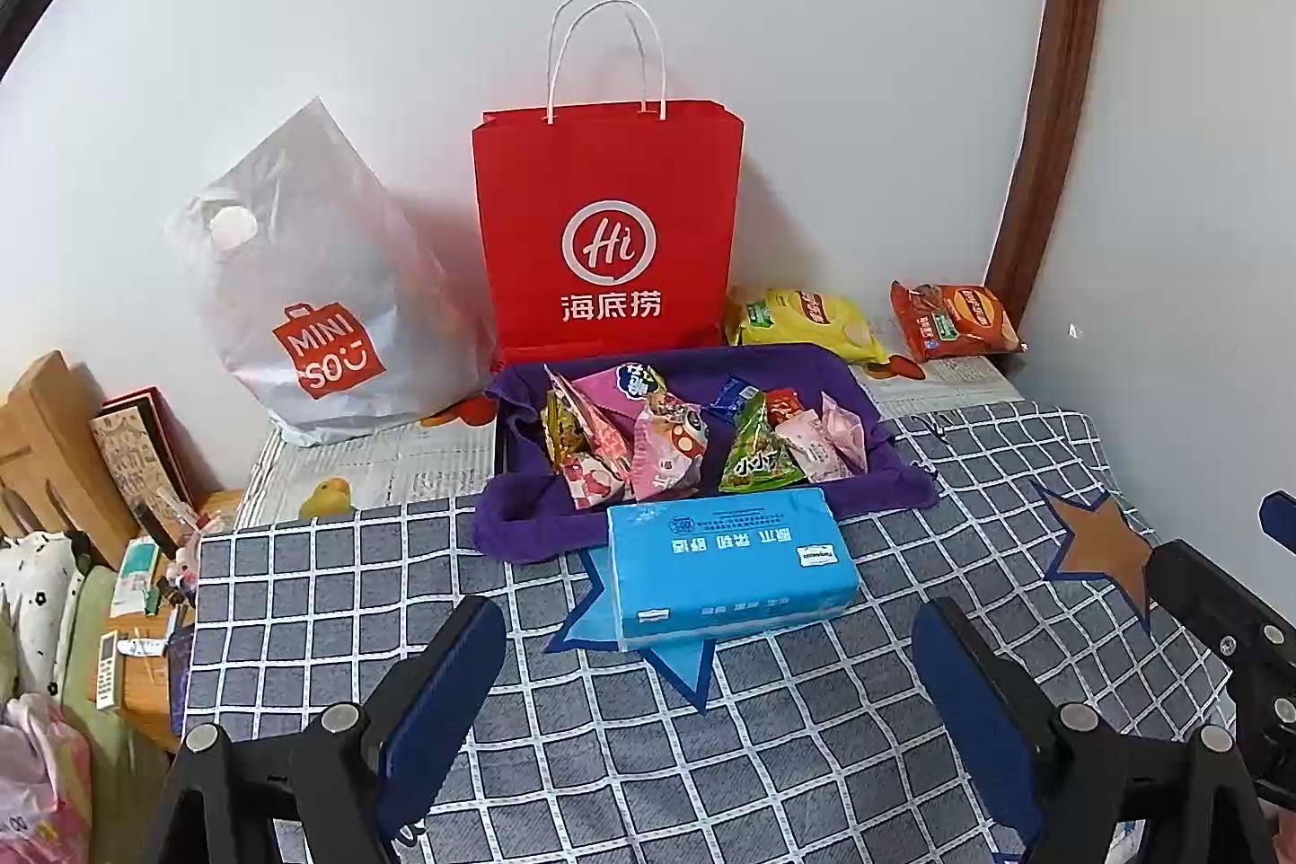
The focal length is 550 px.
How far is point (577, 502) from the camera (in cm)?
41.3
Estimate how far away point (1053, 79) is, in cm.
49.9
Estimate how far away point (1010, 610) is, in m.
0.385
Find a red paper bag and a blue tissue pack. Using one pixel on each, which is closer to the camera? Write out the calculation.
Red paper bag: pixel (606, 207), depth ~ 43.7 cm
Blue tissue pack: pixel (716, 567), depth ~ 33.8 cm
Comparison: 33.8 < 43.7
Answer: blue tissue pack
